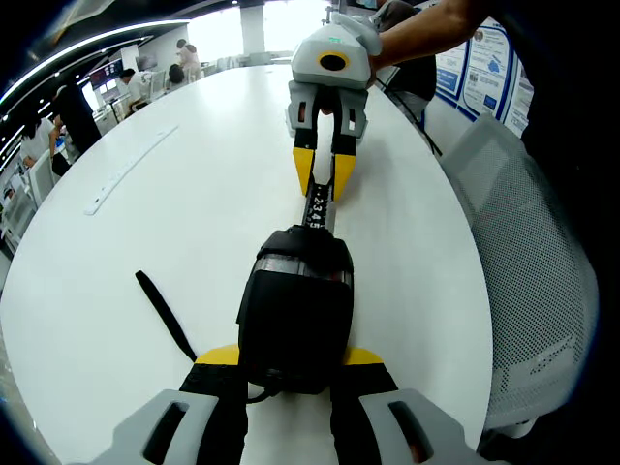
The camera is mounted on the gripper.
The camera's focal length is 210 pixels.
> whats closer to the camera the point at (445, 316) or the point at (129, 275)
The point at (445, 316) is closest.
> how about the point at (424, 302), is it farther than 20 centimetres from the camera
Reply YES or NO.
NO.
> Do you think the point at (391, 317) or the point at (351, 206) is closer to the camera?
The point at (391, 317) is in front.
